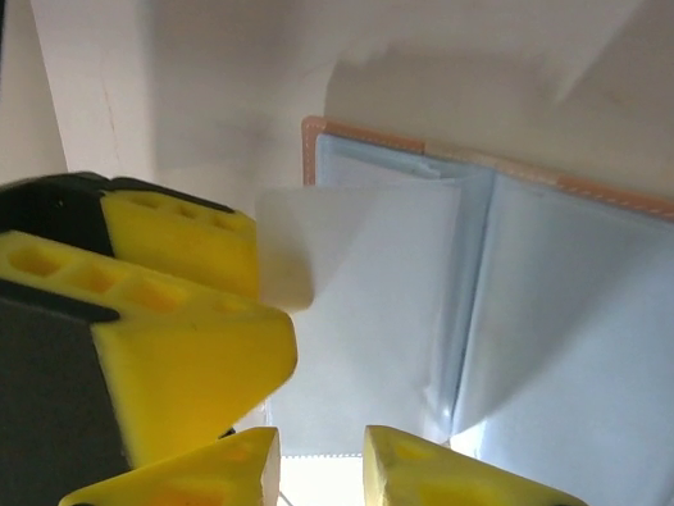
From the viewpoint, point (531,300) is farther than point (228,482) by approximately 66 mm.
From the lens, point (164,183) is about 343 mm away.
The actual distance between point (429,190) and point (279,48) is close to 100 mm.
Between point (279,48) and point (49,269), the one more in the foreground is point (49,269).
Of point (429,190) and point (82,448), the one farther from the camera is point (429,190).
